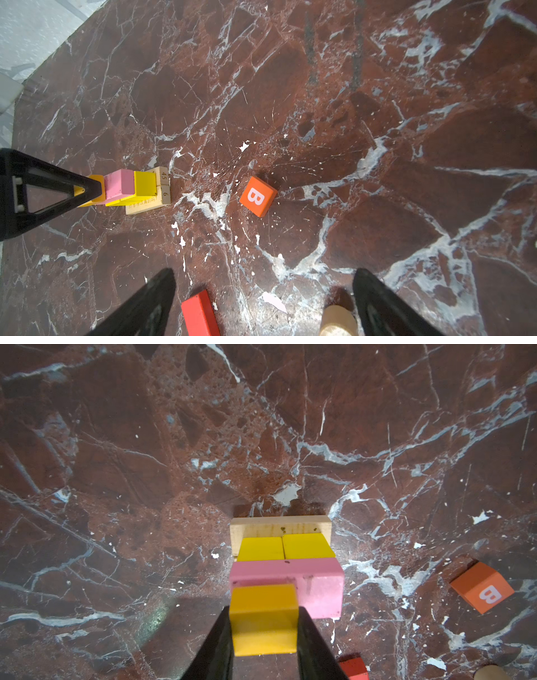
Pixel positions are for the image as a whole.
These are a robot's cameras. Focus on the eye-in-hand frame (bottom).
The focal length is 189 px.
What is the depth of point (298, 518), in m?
0.144
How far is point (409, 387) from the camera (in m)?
0.123
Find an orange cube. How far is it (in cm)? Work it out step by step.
Pixel: (263, 617)
Edges: (229, 622), (297, 617)
Apparent size = sqrt((297 - 229)^2 + (622 - 617)^2) = 68 px
True size ≈ 3.0 cm
Distance = focal length * true size / apparent size = 189 * 3.0 / 68 = 8.3 cm
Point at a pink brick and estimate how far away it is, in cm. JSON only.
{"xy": [317, 585], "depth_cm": 9.9}
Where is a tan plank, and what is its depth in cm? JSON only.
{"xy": [278, 526], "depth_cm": 13.8}
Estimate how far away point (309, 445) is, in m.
0.134
